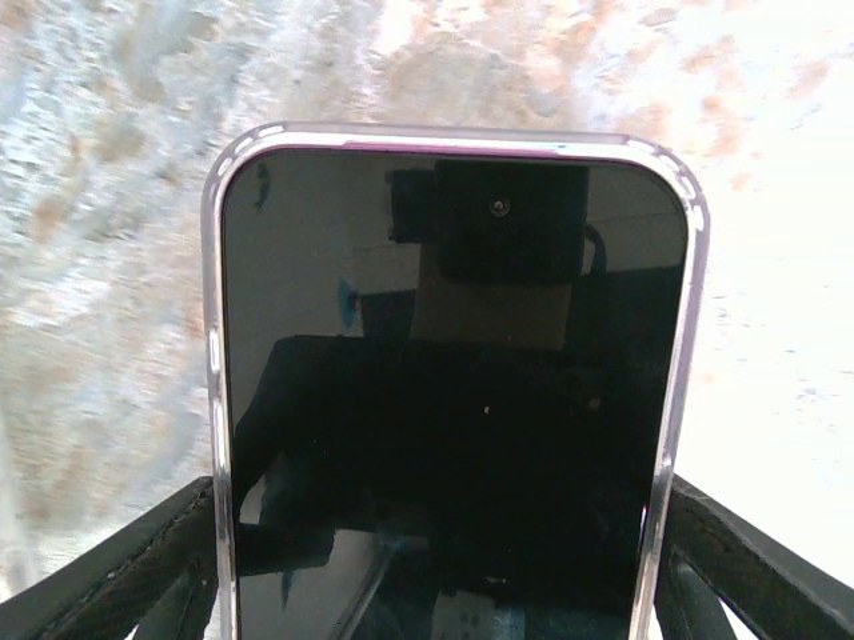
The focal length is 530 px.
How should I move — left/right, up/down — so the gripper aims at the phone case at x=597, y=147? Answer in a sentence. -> Pointing the fingers straight at the phone case at x=597, y=147 calls for a shift of 24 mm to the right and 61 mm up.
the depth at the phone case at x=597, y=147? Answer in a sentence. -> From the viewpoint of this photo, the phone case at x=597, y=147 is 78 mm away.
